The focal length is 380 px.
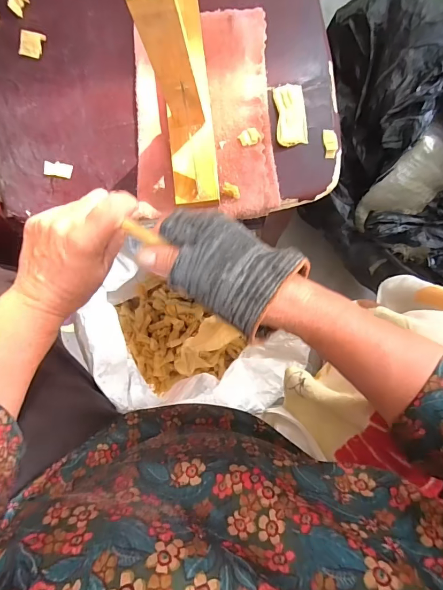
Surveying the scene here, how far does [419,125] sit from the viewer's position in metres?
0.575

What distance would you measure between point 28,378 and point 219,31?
416mm

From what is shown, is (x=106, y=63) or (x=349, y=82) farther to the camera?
(x=349, y=82)

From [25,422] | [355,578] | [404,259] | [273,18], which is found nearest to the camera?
[355,578]

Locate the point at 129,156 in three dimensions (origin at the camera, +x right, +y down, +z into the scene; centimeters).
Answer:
(-10.3, -15.5, 42.2)

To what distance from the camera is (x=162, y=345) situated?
30.30 inches

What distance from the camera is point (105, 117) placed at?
0.429 metres

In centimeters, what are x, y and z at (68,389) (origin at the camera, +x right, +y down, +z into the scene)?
(-17.5, 10.8, 43.2)

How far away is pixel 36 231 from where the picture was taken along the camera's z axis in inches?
12.41

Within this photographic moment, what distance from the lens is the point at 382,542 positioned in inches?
7.79

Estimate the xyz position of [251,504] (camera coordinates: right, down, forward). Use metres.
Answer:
(0.017, 0.115, 0.209)

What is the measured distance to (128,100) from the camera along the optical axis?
42.7cm

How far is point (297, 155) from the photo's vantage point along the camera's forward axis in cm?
41.3

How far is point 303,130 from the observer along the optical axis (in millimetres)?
412

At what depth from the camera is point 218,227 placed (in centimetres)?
25.5

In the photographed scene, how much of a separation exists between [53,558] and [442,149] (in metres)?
0.701

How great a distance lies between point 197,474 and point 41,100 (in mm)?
438

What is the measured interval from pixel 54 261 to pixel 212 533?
0.229 metres

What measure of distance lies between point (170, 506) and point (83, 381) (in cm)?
28.2

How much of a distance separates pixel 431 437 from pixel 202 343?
11.42 inches

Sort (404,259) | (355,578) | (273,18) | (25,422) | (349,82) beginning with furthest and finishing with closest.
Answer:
(349,82) → (404,259) → (273,18) → (25,422) → (355,578)

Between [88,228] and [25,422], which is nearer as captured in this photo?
[88,228]

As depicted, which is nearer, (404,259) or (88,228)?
(88,228)
